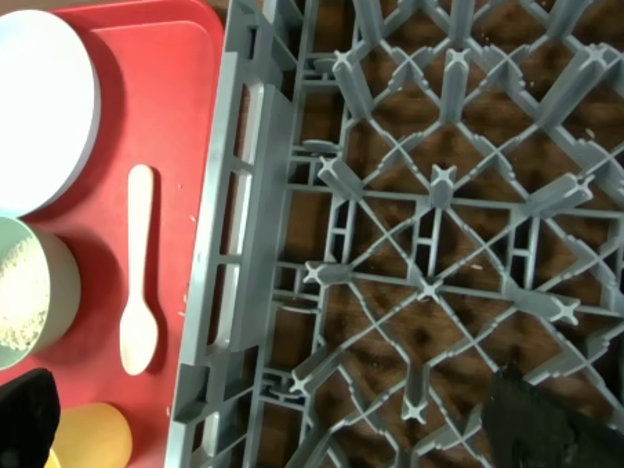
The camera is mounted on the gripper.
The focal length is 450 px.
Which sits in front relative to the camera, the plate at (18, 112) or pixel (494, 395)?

pixel (494, 395)

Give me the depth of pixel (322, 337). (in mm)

297 mm

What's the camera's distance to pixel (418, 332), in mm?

286 mm

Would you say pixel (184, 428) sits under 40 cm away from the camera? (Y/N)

Y

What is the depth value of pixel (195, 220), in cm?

33.0 cm

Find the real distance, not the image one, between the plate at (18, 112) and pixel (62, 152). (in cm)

6.9 cm

